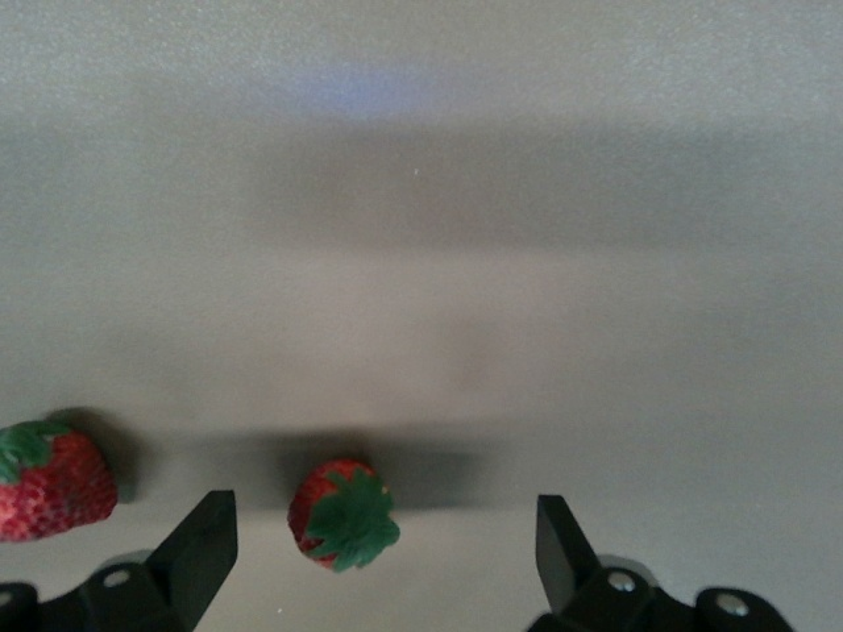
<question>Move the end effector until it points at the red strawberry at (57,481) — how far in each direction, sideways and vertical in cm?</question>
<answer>8.8 cm left; 1.9 cm up</answer>
